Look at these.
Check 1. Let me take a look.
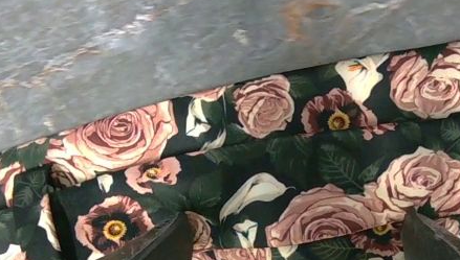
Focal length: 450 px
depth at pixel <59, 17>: 16.5 cm
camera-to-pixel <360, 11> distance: 14.6 cm
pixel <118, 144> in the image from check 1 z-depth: 15.9 cm
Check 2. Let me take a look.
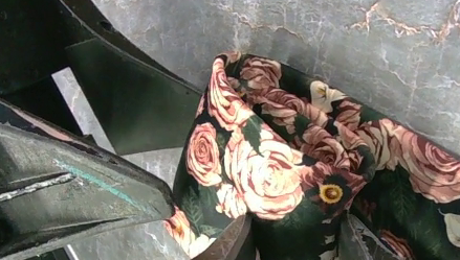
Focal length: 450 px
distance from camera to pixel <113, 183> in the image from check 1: 15.6 cm
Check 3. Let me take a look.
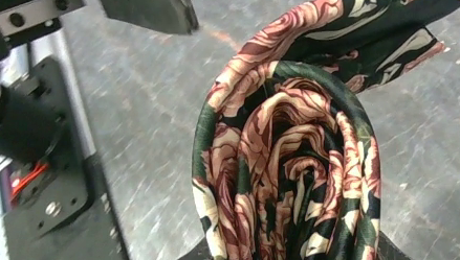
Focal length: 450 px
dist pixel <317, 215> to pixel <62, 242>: 35.4 cm
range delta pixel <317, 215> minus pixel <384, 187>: -17.8 cm
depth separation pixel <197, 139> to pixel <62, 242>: 30.8 cm
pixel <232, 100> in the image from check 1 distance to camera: 15.1 cm
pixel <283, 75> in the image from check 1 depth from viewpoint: 15.0 cm
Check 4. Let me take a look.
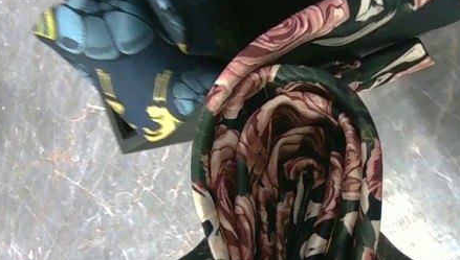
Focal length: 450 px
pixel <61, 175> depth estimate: 44.0 cm
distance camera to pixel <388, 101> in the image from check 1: 14.1 cm
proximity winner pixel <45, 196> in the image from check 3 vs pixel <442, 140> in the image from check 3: Pixel <442, 140> in the image from check 3
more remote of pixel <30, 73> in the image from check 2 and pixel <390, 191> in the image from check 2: Pixel <30, 73> in the image from check 2
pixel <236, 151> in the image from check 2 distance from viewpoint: 14.6 cm
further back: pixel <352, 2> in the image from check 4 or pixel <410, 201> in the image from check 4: Pixel <410, 201> in the image from check 4
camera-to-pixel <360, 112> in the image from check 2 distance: 15.9 cm
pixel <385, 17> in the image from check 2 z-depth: 15.6 cm
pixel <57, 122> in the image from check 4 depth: 43.1 cm
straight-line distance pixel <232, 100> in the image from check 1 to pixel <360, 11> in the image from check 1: 5.1 cm
